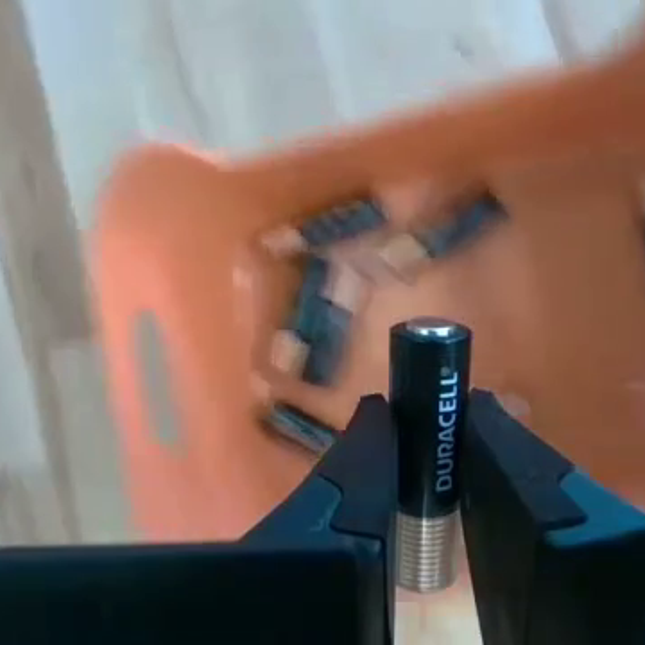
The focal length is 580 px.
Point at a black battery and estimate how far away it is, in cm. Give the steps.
Pixel: (429, 404)
Edges: (430, 319), (430, 590)
Apparent size = 590 - 319 = 271 px
Actual size ≈ 4.2 cm
Depth = focal length * actual size / apparent size = 580 * 4.2 / 271 = 9.0 cm
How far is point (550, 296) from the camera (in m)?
0.222
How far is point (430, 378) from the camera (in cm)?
8.4
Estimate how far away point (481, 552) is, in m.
0.076
